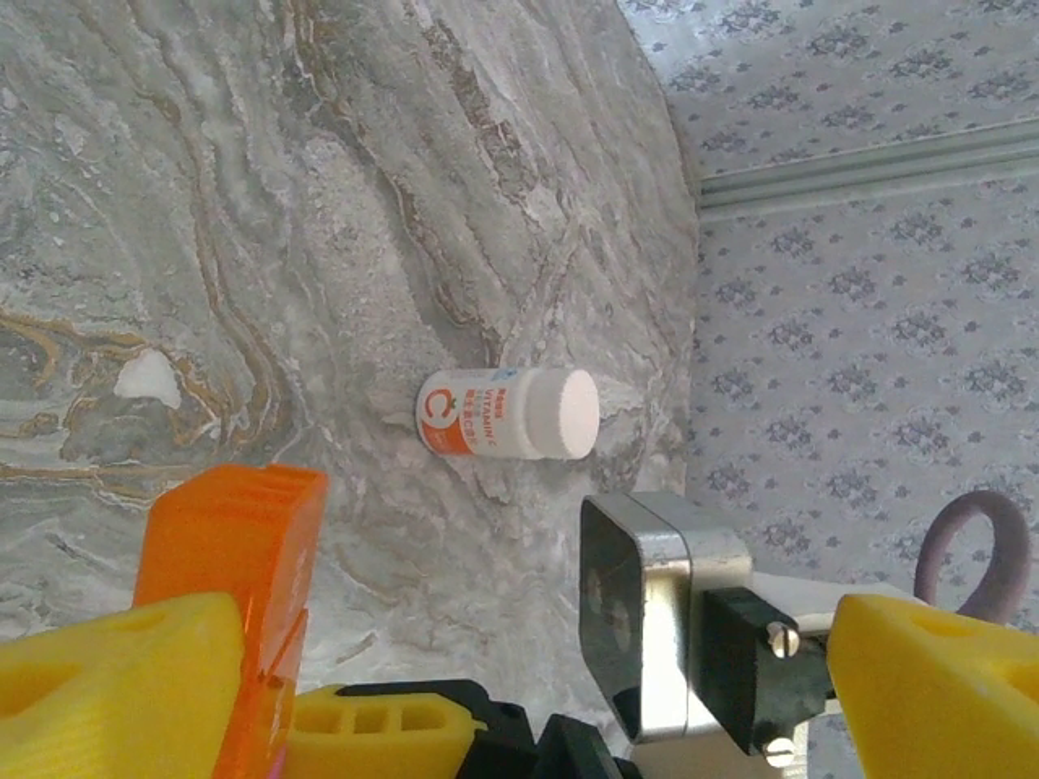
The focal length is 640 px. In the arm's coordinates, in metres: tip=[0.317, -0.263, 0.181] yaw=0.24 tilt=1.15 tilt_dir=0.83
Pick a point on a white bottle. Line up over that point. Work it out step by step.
White bottle: pixel (507, 414)
Where the gripper would land: (9, 544)
Gap right in the image ~ 0.163 m
Gap up in the image ~ 0.042 m
Image right, in the arm's axes = (cos(yaw), sin(yaw)) = (cos(0.24), sin(0.24)) = (0.971, 0.238)
Image up, in the arm's axes = (-sin(yaw), cos(yaw)) = (-0.238, 0.971)
Move = gap right * image right + gap up * image up = 0.163 * (0.971, 0.238) + 0.042 * (-0.238, 0.971) = (0.148, 0.080) m
Goal = tip + move = (0.317, -0.263) + (0.148, 0.080) = (0.465, -0.183) m
Length of the move = sqrt(0.148**2 + 0.080**2) = 0.168 m
Already lined up (within 0.02 m)? 0.168 >= 0.02, so no
